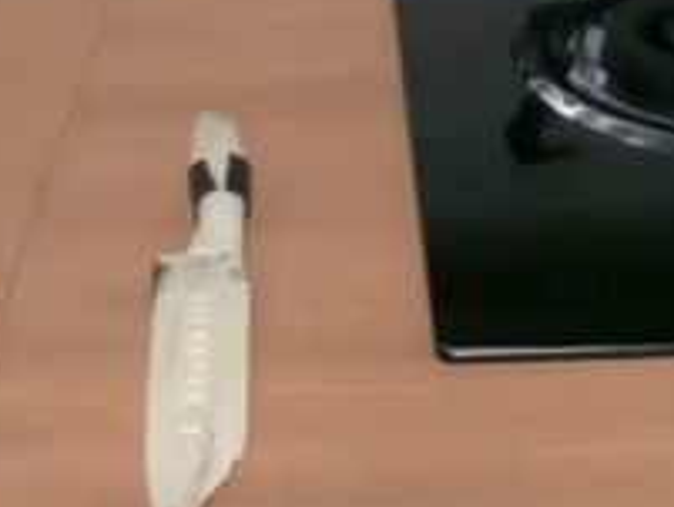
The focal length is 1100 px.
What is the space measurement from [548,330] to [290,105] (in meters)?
0.210

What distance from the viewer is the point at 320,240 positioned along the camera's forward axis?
0.512m

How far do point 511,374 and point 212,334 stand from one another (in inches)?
4.84

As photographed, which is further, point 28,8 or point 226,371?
point 28,8

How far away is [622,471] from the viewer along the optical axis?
0.412 meters

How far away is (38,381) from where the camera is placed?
1.463 feet

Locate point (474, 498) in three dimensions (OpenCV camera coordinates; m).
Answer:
(0.051, 0.091, 0.404)

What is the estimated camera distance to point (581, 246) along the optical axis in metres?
0.507

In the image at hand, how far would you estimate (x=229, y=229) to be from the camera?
0.499 metres

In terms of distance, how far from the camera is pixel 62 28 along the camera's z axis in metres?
0.676

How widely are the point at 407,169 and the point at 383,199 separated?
2.8 cm

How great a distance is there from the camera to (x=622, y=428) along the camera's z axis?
42.7 centimetres

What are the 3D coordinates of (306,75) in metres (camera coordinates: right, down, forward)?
(-0.018, -0.099, 0.625)

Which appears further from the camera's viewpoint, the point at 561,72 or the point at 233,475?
the point at 561,72

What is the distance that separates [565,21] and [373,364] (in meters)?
0.295

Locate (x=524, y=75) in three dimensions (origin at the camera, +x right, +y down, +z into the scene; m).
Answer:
(0.102, -0.097, 0.614)

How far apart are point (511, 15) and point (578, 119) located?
0.365 feet

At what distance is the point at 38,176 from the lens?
1.831 ft

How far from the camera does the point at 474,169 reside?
0.551 metres

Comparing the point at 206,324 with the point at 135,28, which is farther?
the point at 135,28

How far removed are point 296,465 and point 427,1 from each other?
0.359 metres
